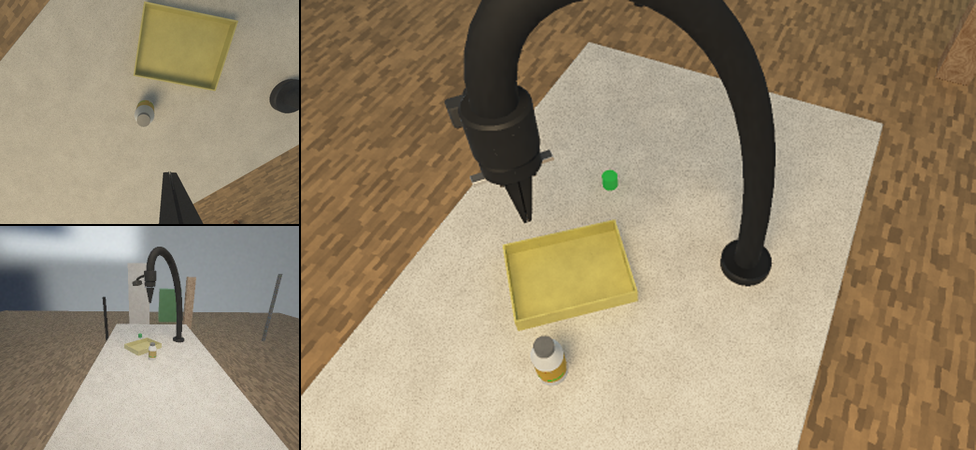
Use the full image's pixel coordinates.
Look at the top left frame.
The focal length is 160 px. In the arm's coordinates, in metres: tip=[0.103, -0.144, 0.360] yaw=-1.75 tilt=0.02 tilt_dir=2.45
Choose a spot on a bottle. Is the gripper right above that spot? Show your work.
Bottle: pixel (144, 112)
Going straight down, the gripper lands at: (157, 90)
Offset right in the image ≈ -0.031 m
Offset up in the image ≈ -0.034 m
Image right, in the arm's axes = (cos(yaw), sin(yaw)) = (cos(-1.75), sin(-1.75)) = (-0.178, -0.984)
Image up, in the arm's axes = (-sin(yaw), cos(yaw)) = (0.984, -0.178)
Move = offset right * image right + offset up * image up = -0.031 * (-0.178, -0.984) + (-0.034) * (0.984, -0.178) = (-0.028, 0.037) m
Target = tip + move = (0.103, -0.144) + (-0.028, 0.037) = (0.075, -0.107) m
Distance to move = sqrt((-0.028)^2 + 0.037^2) = 0.046 m
Lined up (within 0.02 m)? 0.046 >= 0.02, so no
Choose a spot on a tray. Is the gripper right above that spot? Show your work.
Tray: pixel (183, 46)
Going straight down, the gripper lands at: (157, 90)
Offset right in the image ≈ 0.059 m
Offset up in the image ≈ 0.110 m
Image right, in the arm's axes = (cos(yaw), sin(yaw)) = (cos(-1.75), sin(-1.75)) = (-0.178, -0.984)
Image up, in the arm's axes = (-sin(yaw), cos(yaw)) = (0.984, -0.178)
Move = offset right * image right + offset up * image up = 0.059 * (-0.178, -0.984) + 0.110 * (0.984, -0.178) = (0.098, -0.078) m
Target = tip + move = (0.103, -0.144) + (0.098, -0.078) = (0.201, -0.222) m
Distance to move = sqrt(0.098^2 + (-0.078)^2) = 0.125 m
Lined up (within 0.02 m)? 0.125 >= 0.02, so no
